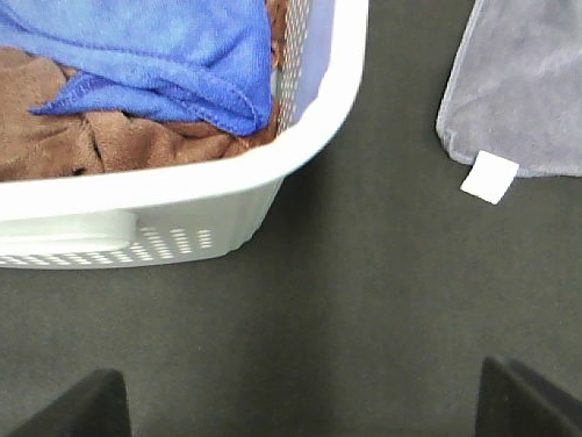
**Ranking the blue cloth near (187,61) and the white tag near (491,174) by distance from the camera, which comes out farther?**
white tag

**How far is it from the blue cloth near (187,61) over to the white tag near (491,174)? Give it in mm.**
204

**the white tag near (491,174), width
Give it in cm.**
2.7

